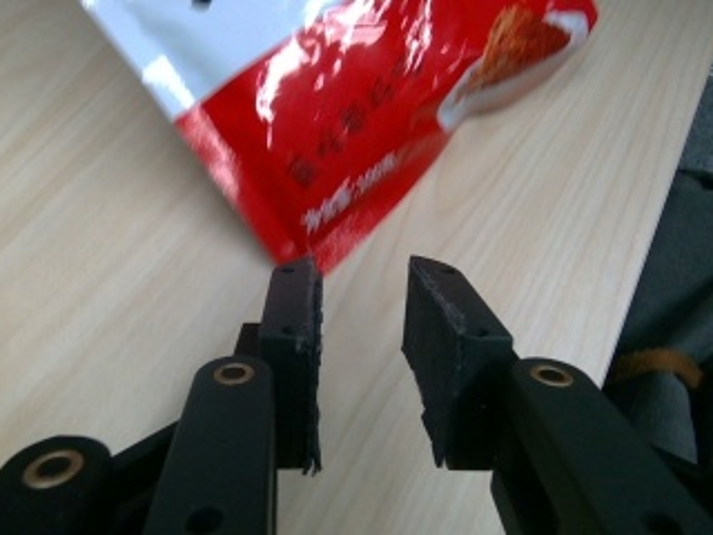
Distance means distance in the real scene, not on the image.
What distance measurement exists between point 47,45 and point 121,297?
0.122 m

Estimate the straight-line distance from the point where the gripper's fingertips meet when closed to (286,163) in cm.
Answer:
6.0

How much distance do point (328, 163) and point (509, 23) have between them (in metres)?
0.084

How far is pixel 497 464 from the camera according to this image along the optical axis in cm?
7.9

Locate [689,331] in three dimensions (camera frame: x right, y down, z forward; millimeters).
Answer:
(167, 32, 256)

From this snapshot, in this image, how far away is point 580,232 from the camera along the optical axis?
0.581 ft

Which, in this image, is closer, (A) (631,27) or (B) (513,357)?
(B) (513,357)

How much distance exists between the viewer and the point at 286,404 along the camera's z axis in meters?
0.079

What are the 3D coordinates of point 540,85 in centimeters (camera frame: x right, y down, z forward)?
(7.4, -7.4, 20.2)

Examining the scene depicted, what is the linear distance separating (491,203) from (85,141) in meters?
0.152

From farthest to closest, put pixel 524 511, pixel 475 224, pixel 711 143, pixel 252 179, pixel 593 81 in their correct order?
pixel 711 143
pixel 593 81
pixel 475 224
pixel 252 179
pixel 524 511

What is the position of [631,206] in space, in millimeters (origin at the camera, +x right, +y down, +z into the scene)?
(100, -22, 184)

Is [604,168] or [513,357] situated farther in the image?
[604,168]

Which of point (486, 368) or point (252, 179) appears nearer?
point (486, 368)

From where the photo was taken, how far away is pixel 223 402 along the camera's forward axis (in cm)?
6.4

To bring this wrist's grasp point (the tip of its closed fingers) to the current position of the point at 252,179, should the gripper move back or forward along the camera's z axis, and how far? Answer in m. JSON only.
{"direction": "forward", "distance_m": 0.037}

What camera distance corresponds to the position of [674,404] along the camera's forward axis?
0.765 ft

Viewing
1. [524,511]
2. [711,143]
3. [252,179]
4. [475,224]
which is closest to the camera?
[524,511]

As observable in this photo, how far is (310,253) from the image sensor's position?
0.526 feet

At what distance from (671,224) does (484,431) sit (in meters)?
0.272

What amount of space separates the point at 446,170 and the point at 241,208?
7.8 cm

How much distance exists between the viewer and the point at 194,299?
6.06 inches

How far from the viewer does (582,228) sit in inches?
7.01

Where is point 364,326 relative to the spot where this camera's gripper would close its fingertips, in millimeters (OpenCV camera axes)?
(1, 11, 42)

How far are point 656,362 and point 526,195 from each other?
124 millimetres

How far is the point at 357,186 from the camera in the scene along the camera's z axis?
6.40 inches

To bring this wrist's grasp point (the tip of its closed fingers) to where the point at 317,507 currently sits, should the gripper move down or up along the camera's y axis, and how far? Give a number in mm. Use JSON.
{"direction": "down", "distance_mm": 59}
